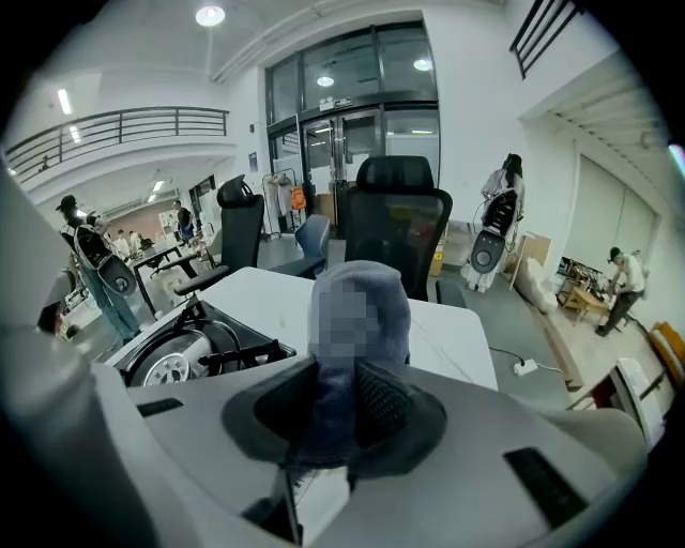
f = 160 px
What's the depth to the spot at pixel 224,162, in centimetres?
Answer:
335.1
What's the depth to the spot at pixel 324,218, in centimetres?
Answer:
112.2
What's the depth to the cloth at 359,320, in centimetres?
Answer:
9.9
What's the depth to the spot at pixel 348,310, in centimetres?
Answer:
10.1
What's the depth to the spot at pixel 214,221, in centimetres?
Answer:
385.8
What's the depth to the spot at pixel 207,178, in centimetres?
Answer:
398.7
